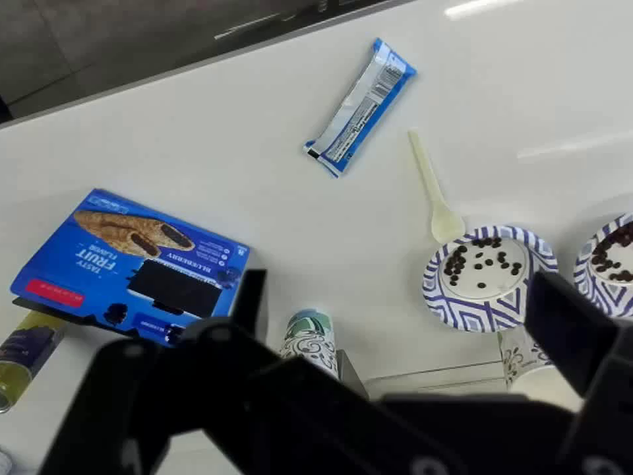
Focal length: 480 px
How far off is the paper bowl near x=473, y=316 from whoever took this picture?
~601 mm.
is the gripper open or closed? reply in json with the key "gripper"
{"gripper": "open"}
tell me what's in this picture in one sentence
a white table seen from above with a blue box of blueberry bars, a wrapped bar, a pale spoon, patterned paper dishes holding dark beans, and a black gripper at the bottom.
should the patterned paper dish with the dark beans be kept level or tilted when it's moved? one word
level
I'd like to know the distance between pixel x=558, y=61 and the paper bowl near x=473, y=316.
~300 mm.
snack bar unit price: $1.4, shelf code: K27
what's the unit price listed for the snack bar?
$1.4
